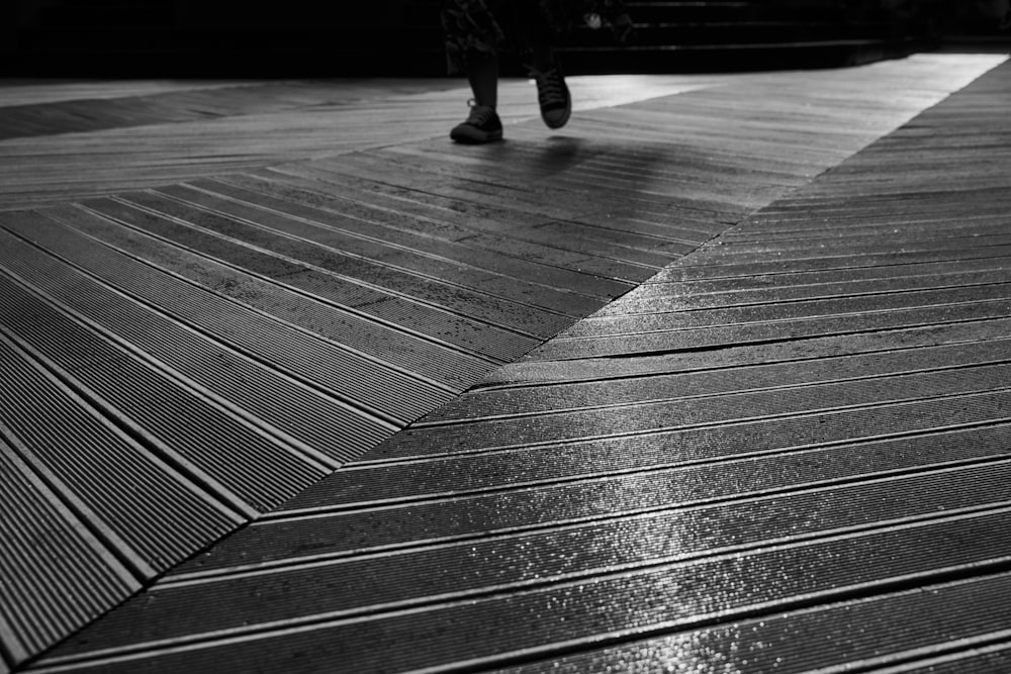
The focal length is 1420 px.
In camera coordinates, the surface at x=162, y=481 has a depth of 2.52 m.
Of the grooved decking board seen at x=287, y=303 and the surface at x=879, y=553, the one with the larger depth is the grooved decking board seen at x=287, y=303.
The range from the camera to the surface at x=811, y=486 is 2.50 m.
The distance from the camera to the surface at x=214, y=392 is 2.75 m.
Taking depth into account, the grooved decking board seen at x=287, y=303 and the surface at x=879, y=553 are 1.40 m apart.
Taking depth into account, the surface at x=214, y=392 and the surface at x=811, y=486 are 1.14 m apart.
